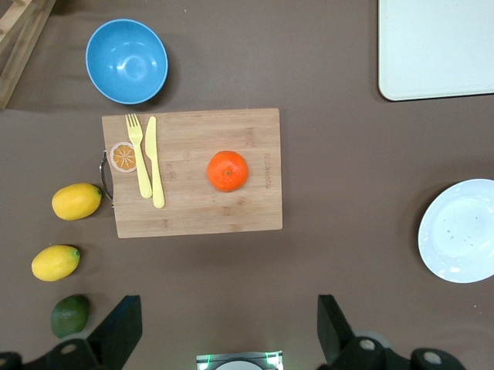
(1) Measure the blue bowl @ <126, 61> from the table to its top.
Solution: Approximately 5.1 centimetres
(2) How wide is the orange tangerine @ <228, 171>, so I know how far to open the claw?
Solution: Approximately 7.3 centimetres
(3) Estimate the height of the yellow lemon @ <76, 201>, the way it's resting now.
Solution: Approximately 5.7 centimetres
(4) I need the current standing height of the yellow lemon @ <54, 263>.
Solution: Approximately 5.8 centimetres
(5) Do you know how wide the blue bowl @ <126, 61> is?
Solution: Approximately 13.5 centimetres
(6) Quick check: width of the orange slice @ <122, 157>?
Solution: Approximately 4.7 centimetres
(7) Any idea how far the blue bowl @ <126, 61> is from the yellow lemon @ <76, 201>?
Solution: Approximately 26.9 centimetres
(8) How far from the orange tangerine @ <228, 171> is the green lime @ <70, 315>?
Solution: Approximately 42.0 centimetres
